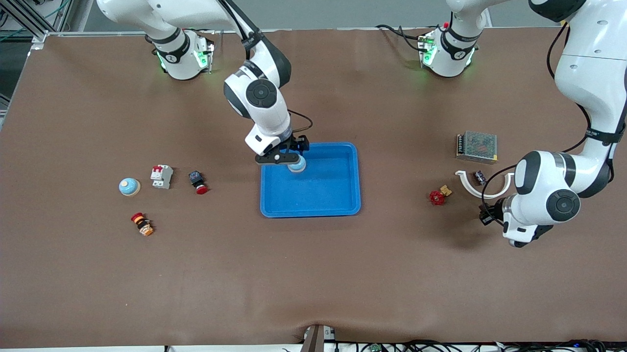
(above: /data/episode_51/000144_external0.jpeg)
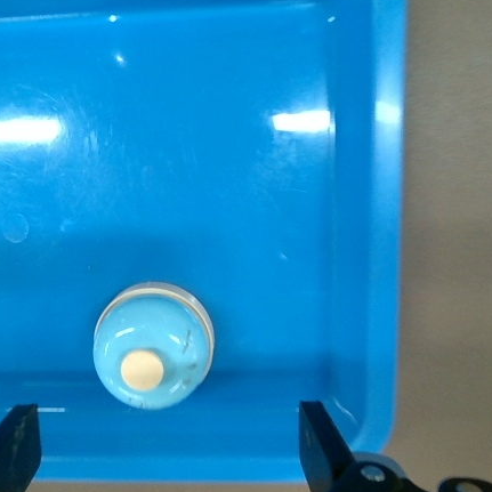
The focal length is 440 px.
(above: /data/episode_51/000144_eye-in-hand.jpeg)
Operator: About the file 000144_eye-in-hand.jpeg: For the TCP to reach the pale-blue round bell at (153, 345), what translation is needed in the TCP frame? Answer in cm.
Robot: Left 1.0 centimetres, up 0.8 centimetres and forward 4.9 centimetres
